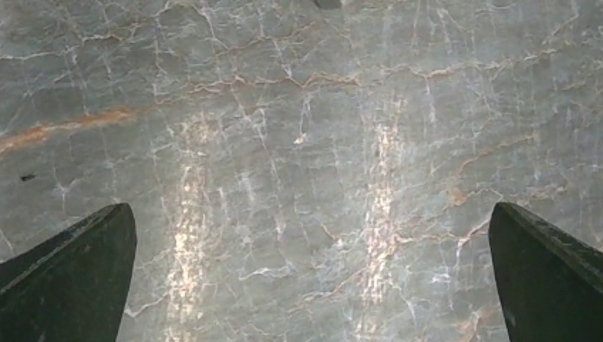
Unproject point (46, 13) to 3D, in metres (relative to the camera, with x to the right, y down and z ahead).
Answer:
(-0.099, -0.061, 0.238)

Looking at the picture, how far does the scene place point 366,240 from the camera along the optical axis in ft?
1.06

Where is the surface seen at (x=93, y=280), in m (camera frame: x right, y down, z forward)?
(-0.041, 0.021, 0.123)

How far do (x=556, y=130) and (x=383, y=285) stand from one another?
15.1 cm

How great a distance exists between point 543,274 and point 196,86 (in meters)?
0.19

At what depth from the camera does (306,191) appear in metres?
0.30

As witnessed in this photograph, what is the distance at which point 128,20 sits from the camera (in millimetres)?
252

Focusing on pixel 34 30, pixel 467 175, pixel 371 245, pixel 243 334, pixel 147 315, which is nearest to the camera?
pixel 34 30

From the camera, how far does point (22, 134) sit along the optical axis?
241 millimetres

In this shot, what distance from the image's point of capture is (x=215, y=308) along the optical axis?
0.29 metres

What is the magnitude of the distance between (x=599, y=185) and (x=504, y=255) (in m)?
0.31

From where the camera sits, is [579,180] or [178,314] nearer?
[178,314]

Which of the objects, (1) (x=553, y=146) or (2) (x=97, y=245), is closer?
(2) (x=97, y=245)

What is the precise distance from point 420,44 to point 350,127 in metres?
0.06

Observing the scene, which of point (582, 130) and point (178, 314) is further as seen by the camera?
point (582, 130)

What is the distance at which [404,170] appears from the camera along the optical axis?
0.33m

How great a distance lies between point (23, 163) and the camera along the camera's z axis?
0.798 feet

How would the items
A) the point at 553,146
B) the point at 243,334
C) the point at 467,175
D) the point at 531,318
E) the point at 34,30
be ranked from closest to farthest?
the point at 531,318 → the point at 34,30 → the point at 243,334 → the point at 467,175 → the point at 553,146

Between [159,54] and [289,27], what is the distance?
6.2 cm

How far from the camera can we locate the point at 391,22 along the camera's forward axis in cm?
31.0

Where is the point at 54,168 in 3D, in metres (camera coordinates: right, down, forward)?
(-0.099, -0.001, 0.249)

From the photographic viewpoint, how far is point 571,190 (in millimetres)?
393

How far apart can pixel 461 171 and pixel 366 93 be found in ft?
0.26
